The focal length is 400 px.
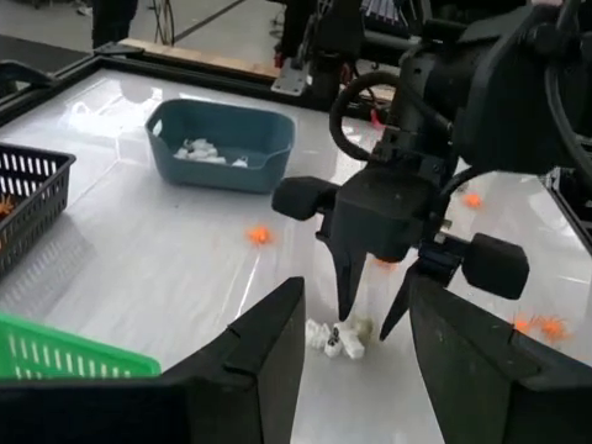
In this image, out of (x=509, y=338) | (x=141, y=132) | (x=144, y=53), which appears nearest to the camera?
(x=509, y=338)

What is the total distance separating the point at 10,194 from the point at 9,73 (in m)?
0.263

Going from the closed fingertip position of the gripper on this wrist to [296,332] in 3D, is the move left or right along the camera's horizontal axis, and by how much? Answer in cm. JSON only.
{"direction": "left", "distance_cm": 1.7}

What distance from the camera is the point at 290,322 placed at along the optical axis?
8.0cm

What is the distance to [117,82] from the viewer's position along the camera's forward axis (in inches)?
25.06

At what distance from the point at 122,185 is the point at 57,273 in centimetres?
13.0

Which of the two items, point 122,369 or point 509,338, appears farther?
point 122,369

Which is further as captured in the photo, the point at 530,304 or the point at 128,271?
the point at 530,304

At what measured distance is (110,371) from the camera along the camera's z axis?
8.93 inches

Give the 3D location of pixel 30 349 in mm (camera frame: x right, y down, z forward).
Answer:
(-151, 73, 235)

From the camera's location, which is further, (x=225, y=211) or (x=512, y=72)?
(x=225, y=211)

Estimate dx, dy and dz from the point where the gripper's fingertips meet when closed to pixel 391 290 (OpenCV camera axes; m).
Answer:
(0.071, 0.043, 0.254)

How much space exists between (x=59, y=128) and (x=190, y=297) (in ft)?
1.054

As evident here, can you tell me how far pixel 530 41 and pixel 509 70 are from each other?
1.5 cm

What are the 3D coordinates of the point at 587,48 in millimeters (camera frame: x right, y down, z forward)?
(130, -77, 169)

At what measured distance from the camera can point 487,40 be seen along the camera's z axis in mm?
187

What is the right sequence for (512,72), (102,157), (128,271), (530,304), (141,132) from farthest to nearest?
1. (141,132)
2. (102,157)
3. (530,304)
4. (128,271)
5. (512,72)

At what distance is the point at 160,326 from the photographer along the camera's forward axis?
304mm

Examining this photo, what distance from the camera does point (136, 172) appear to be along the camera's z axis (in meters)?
0.456

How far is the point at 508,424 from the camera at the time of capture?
0.058 meters

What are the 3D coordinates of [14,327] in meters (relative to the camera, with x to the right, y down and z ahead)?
(-0.156, 0.059, 0.230)

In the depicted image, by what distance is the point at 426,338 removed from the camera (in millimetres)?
90

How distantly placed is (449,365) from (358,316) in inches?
10.17

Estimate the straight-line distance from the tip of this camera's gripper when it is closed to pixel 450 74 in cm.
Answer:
15.0

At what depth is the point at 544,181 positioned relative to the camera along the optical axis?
0.580m

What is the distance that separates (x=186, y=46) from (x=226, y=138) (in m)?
3.145

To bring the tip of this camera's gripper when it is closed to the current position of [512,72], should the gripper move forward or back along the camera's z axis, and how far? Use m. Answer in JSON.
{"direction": "forward", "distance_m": 0.061}
